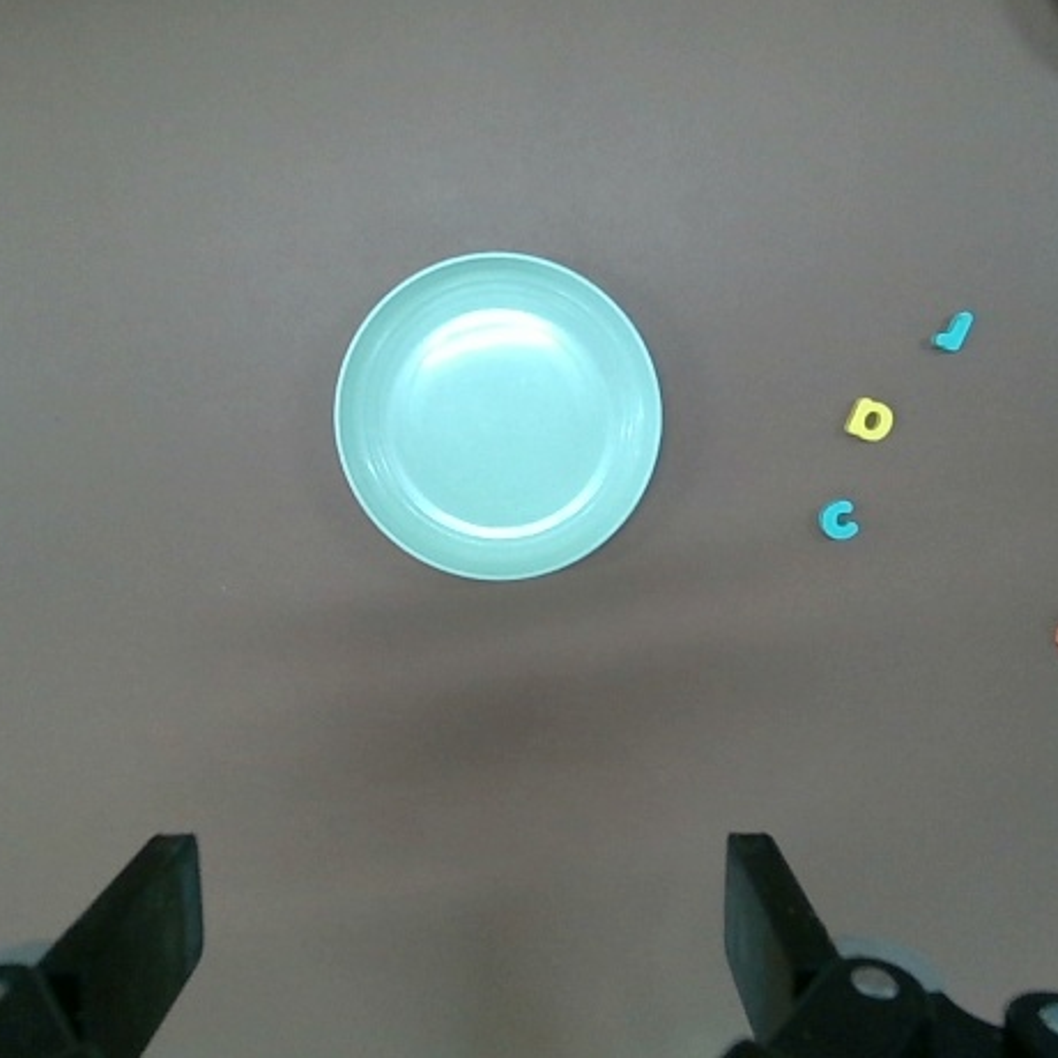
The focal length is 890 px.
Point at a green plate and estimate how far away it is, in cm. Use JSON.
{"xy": [497, 389], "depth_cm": 55.5}
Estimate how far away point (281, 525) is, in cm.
57.3
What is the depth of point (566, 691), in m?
0.589
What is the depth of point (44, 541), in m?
0.574
